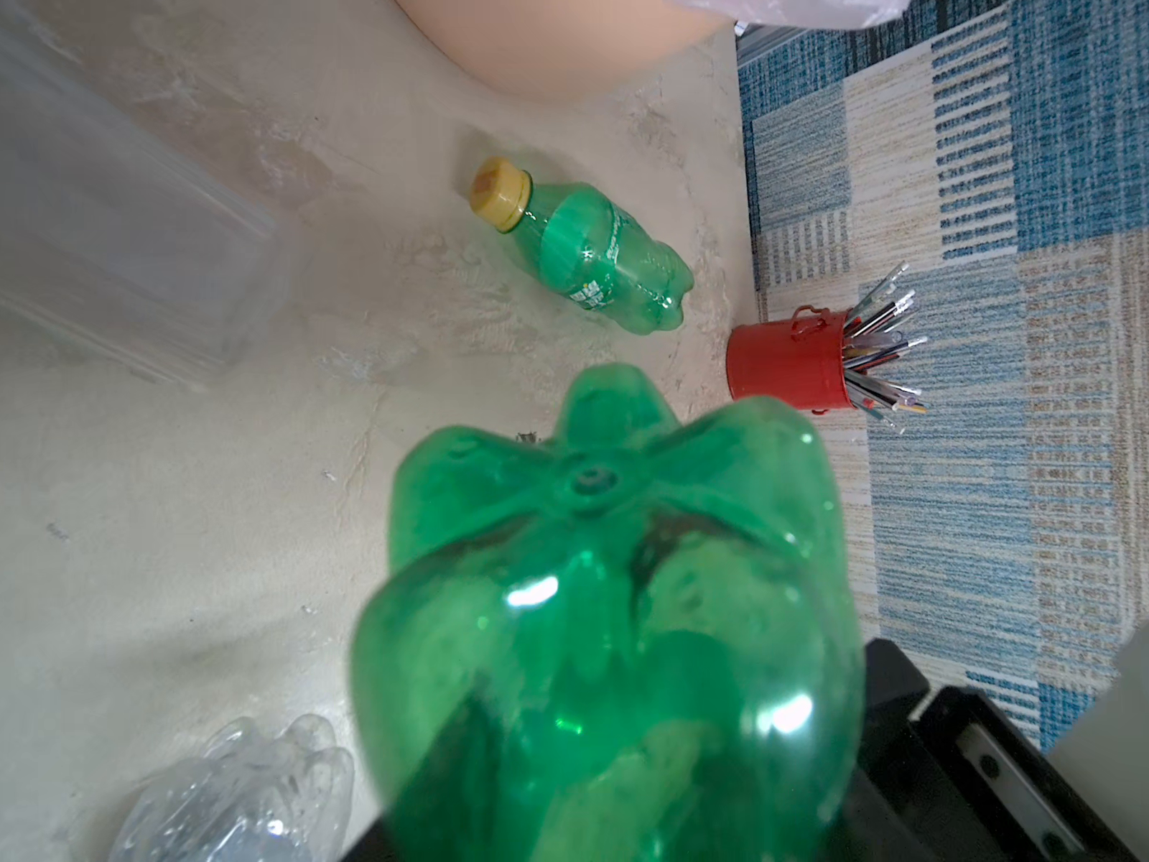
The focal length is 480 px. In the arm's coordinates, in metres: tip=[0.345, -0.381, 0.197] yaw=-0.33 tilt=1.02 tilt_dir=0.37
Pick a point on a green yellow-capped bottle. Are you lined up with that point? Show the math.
Green yellow-capped bottle: pixel (589, 249)
Where the gripper would land if lowered straight down: (297, 578)
Gap right in the picture ~ 0.112 m
Gap up in the picture ~ 0.159 m
Picture right, in the arm's axes = (cos(yaw), sin(yaw)) = (cos(-0.33), sin(-0.33)) = (0.946, -0.324)
Picture up, in the arm's axes = (-sin(yaw), cos(yaw)) = (0.324, 0.946)
Move = gap right * picture right + gap up * picture up = 0.112 * (0.946, -0.324) + 0.159 * (0.324, 0.946) = (0.157, 0.114) m
Goal = tip + move = (0.345, -0.381) + (0.157, 0.114) = (0.502, -0.267) m
Length of the move = sqrt(0.157**2 + 0.114**2) = 0.194 m
Lined up (within 0.02 m)? 0.194 >= 0.02, so no
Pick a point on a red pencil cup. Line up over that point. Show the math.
Red pencil cup: pixel (785, 354)
Where the gripper would land if lowered straight down: (297, 578)
Gap right in the picture ~ 0.374 m
Gap up in the picture ~ 0.150 m
Picture right, in the arm's axes = (cos(yaw), sin(yaw)) = (cos(-0.33), sin(-0.33)) = (0.946, -0.324)
Picture up, in the arm's axes = (-sin(yaw), cos(yaw)) = (0.324, 0.946)
Move = gap right * picture right + gap up * picture up = 0.374 * (0.946, -0.324) + 0.150 * (0.324, 0.946) = (0.402, 0.021) m
Goal = tip + move = (0.345, -0.381) + (0.402, 0.021) = (0.747, -0.360) m
Length of the move = sqrt(0.402**2 + 0.021**2) = 0.403 m
Already lined up (within 0.02 m)? 0.403 >= 0.02, so no
